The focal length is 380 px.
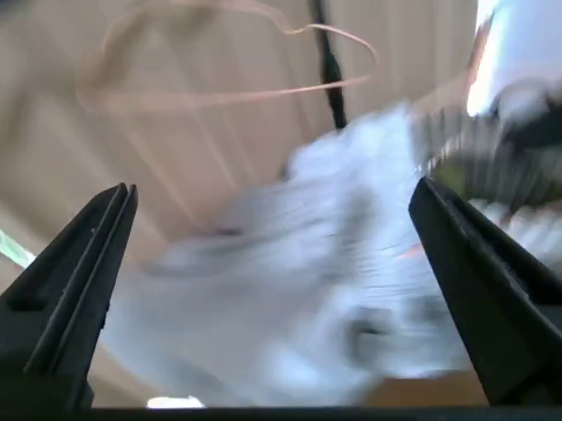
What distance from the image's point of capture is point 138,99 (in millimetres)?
617

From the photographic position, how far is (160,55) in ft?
1.958

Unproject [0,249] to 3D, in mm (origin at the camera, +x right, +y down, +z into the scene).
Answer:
(-424, 59, 537)

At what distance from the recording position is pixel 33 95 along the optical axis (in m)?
0.490

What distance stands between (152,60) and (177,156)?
0.612 feet

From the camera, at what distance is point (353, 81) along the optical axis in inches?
36.85

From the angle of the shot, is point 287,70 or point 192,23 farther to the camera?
point 287,70

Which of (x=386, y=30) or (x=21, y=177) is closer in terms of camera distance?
(x=21, y=177)

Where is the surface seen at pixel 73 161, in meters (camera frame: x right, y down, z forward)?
(-0.328, -0.077, 0.572)

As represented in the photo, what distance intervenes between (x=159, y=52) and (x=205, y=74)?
0.109 m

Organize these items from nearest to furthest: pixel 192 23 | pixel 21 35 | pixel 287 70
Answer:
pixel 21 35 → pixel 192 23 → pixel 287 70

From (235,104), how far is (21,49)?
38.6 centimetres

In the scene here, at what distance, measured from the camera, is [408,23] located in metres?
0.973

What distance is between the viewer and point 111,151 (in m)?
0.619

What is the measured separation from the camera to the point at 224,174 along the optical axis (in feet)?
2.644

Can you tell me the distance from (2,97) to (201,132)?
0.330 meters

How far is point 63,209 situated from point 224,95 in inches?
14.38

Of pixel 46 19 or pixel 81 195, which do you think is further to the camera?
pixel 81 195

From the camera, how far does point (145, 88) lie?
0.611 metres

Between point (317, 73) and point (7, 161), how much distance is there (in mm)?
631

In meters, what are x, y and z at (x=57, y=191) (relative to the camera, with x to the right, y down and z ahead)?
(-0.380, -0.034, 0.615)

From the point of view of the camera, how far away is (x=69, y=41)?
0.510m

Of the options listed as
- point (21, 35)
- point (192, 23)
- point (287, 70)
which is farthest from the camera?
point (287, 70)
